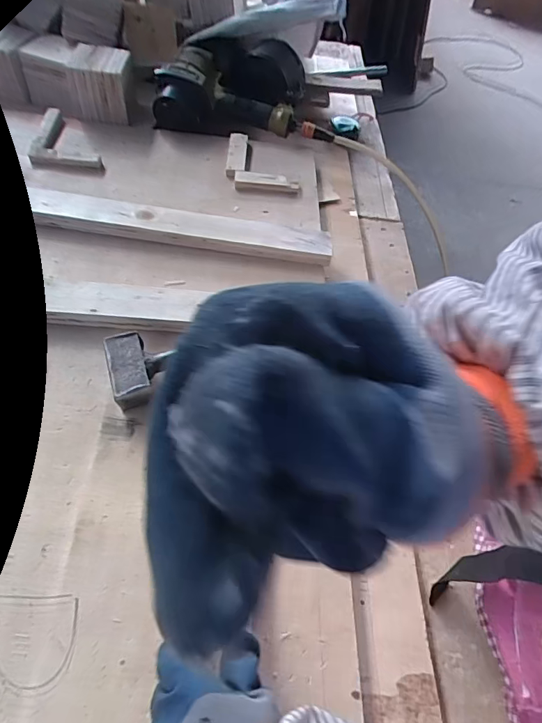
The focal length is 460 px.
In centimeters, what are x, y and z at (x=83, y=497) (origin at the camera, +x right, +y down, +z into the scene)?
(-17.9, 13.0, 43.5)

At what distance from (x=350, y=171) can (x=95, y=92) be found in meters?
0.47

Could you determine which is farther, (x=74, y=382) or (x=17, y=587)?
(x=74, y=382)

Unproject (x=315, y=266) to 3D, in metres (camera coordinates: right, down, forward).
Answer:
(0.065, -0.138, 0.659)

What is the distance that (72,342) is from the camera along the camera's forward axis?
535 millimetres

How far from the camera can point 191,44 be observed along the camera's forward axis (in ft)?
2.67

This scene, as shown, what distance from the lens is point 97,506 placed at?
432mm

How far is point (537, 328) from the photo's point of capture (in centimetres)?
14.8

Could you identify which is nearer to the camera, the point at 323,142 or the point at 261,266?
the point at 261,266

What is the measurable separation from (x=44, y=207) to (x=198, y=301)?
26.9 centimetres

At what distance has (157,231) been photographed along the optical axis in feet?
2.09

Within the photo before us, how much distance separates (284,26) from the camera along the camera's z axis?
0.81 metres

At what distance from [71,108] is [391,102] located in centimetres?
206.6

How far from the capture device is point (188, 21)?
94.3 cm

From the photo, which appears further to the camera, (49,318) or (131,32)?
(131,32)

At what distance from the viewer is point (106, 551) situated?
0.41 meters

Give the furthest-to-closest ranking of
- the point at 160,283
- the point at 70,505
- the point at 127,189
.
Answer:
the point at 127,189, the point at 160,283, the point at 70,505

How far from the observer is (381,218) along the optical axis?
0.81 m

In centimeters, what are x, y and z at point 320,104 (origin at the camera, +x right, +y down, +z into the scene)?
(10.2, -53.3, 94.4)

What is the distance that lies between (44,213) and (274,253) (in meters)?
0.32

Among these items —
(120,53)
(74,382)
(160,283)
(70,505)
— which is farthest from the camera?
(120,53)

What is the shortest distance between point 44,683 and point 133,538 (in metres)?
0.12

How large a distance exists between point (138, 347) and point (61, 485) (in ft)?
0.53
